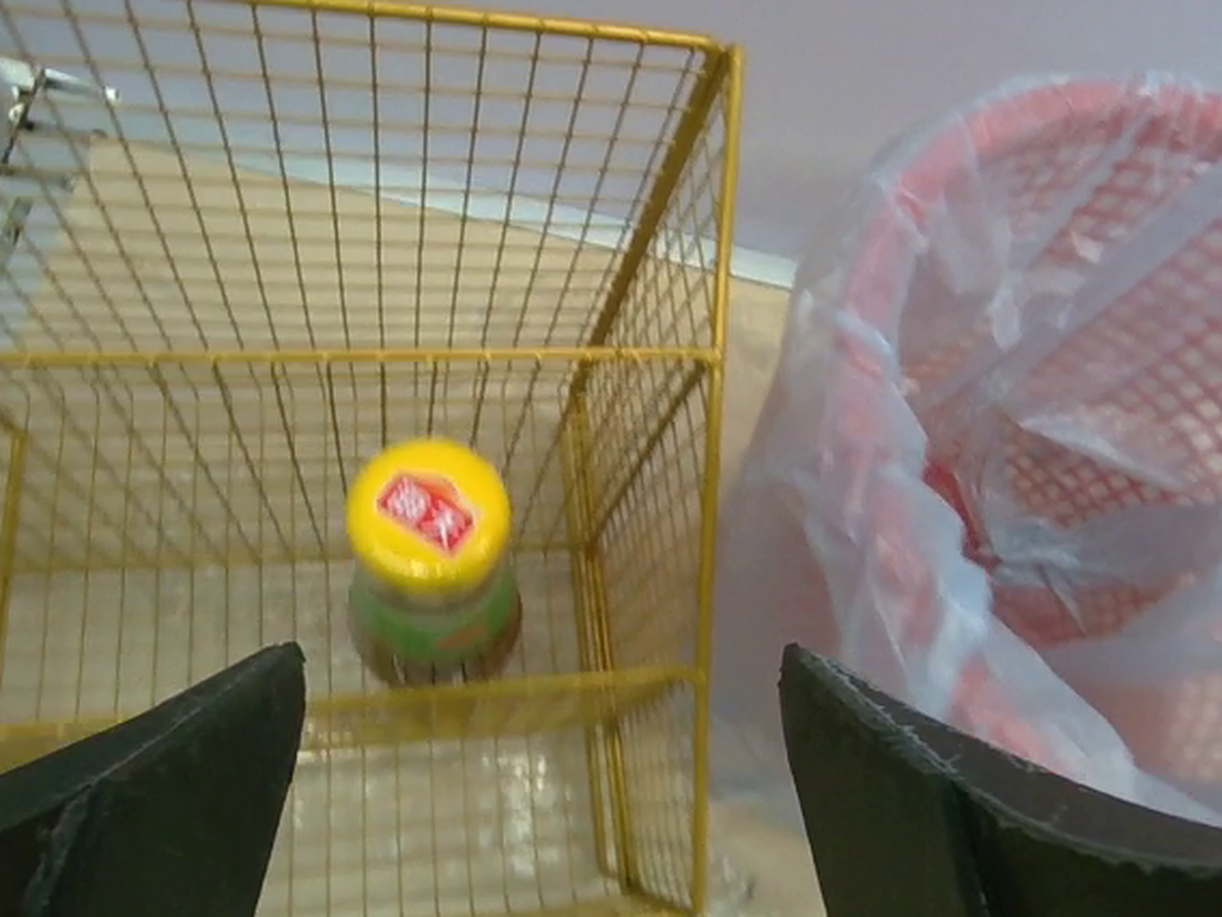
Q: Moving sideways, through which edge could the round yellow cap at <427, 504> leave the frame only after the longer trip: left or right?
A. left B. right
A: B.
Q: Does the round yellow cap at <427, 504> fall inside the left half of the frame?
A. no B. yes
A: B.
